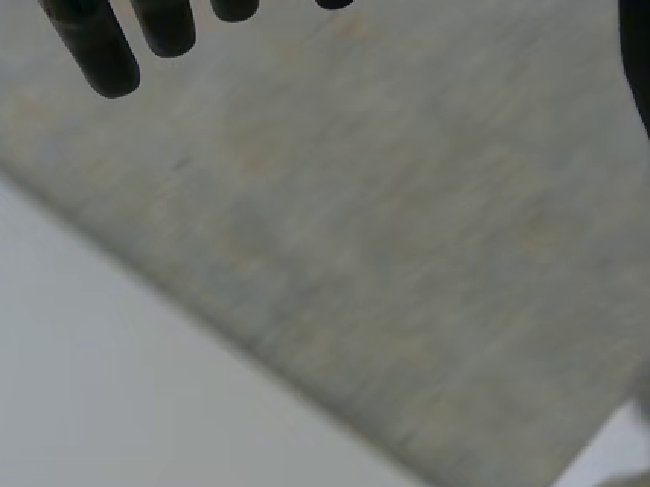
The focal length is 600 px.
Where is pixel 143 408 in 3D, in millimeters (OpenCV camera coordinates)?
(-166, 152, 558)

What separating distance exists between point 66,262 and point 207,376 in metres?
0.180

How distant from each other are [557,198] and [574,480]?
25.7 cm

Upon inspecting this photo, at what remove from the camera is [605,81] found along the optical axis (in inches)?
19.76

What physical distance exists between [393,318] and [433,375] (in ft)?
0.218

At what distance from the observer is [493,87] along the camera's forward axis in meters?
0.519

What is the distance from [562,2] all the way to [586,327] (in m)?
0.290

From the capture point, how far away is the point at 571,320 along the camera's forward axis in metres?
0.539

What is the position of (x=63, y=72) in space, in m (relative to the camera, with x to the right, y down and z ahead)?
(-0.255, -0.168, 0.589)

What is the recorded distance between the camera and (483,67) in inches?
20.41

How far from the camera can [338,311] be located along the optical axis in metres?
0.577

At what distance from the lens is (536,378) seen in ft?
1.814

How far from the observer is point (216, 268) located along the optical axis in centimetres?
59.2

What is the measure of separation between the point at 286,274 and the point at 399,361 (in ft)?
0.448

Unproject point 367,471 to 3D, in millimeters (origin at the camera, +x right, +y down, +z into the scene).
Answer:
(40, 210, 552)

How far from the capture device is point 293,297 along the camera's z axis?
58.3cm

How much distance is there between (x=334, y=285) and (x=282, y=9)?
0.852 ft

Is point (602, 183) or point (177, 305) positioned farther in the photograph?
point (177, 305)

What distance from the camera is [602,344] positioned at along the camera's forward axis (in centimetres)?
53.7
